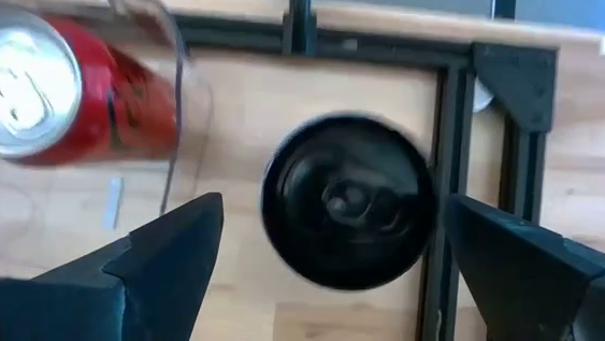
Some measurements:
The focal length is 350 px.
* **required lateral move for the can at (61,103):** left
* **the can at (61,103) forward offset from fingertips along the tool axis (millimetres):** 33
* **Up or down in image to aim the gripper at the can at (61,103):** up
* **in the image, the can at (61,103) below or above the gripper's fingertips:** above
